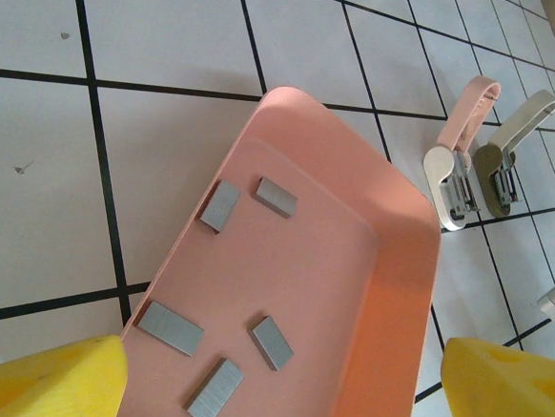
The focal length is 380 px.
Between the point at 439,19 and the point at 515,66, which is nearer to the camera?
the point at 439,19

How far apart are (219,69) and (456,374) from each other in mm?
199

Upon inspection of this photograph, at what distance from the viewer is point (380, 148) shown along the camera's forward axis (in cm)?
28.4

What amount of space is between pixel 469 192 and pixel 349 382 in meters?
0.182

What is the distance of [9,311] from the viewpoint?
0.139 m

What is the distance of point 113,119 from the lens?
0.181m

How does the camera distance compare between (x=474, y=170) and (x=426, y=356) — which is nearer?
(x=426, y=356)

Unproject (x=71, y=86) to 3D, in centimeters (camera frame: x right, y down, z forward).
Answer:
(-9.5, -5.7, 17.5)

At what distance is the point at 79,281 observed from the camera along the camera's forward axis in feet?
0.505

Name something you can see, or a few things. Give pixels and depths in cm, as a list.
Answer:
- pale-handled stapler [504,158]: 34.4 cm
- pink-handled stapler [457,169]: 29.5 cm

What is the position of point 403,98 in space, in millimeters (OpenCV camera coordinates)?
(107, -93, 320)

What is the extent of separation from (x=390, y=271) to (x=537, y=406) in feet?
0.563

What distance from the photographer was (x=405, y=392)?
17.6 cm

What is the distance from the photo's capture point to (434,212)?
219 mm

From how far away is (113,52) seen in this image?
192 millimetres

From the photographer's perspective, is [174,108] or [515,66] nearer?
[174,108]

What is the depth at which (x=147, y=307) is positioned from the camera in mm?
161

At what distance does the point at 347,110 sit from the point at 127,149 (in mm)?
162
